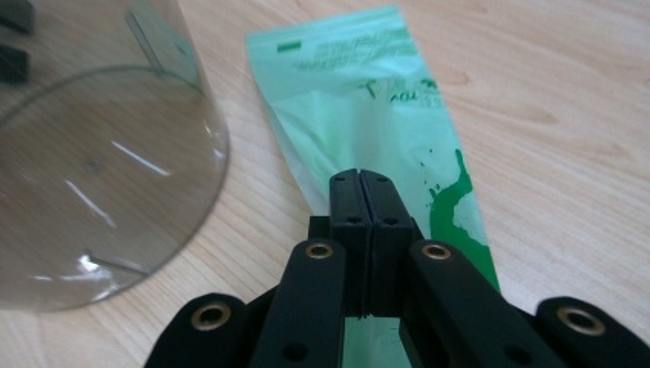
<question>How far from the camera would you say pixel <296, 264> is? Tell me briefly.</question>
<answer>Approximately 6.8 centimetres.</answer>
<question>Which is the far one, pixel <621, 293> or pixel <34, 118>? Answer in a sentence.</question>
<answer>That's pixel <34, 118>.</answer>
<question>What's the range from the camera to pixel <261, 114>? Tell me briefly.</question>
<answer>Looks like 18.8 centimetres.</answer>
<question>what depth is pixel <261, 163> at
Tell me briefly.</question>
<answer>17.4 centimetres from the camera.</answer>
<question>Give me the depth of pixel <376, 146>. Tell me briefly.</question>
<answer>Maybe 17.2 centimetres.</answer>
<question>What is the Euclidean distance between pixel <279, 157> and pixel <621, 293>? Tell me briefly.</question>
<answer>~16.5 centimetres</answer>
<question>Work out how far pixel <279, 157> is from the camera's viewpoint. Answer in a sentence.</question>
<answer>It's roughly 17.5 centimetres from the lens.</answer>
